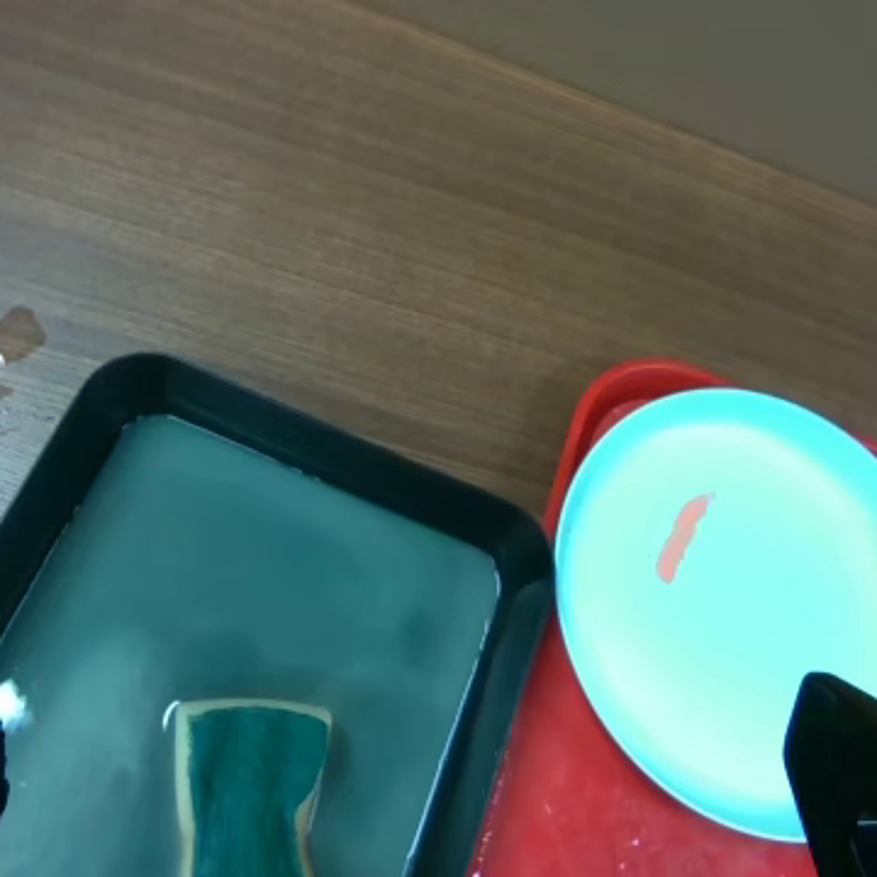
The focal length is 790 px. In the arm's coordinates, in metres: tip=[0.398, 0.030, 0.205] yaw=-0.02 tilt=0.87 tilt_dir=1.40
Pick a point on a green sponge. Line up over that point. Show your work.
Green sponge: at (252, 741)
Spot straight below the gripper: (293, 751)
Offset right in the picture ≈ -0.014 m
Offset up in the picture ≈ 0.003 m
Picture right, in the arm's axes = (cos(yaw), sin(yaw)) = (cos(-0.02), sin(-0.02)) = (1.000, -0.020)
Picture up, in the arm's axes = (-sin(yaw), cos(yaw)) = (0.020, 1.000)
Move = offset right × picture right + offset up × picture up = -0.014 × (1.000, -0.020) + 0.003 × (0.020, 1.000) = (-0.014, 0.003) m
New position = tip + move = (0.398, 0.030) + (-0.014, 0.003) = (0.384, 0.033) m
Distance to move = √((-0.014)² + 0.003²) = 0.014 m
Already lined up (within 0.02 m)? 0.014 < 0.02, so yes
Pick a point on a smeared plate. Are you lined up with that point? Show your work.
Smeared plate: at (732, 498)
Spot straight below the gripper: (293, 751)
Offset right in the picture ≈ 0.193 m
Offset up in the picture ≈ 0.109 m
Picture right, in the arm's axes = (cos(yaw), sin(yaw)) = (cos(-0.02), sin(-0.02)) = (1.000, -0.020)
Picture up, in the arm's axes = (-sin(yaw), cos(yaw)) = (0.020, 1.000)
Move = offset right × picture right + offset up × picture up = 0.193 × (1.000, -0.020) + 0.109 × (0.020, 1.000) = (0.195, 0.105) m
New position = tip + move = (0.398, 0.030) + (0.195, 0.105) = (0.593, 0.135) m
Distance to move = √(0.195² + 0.105²) = 0.221 m
Lined up (within 0.02 m)? 0.221 ≥ 0.02, so no
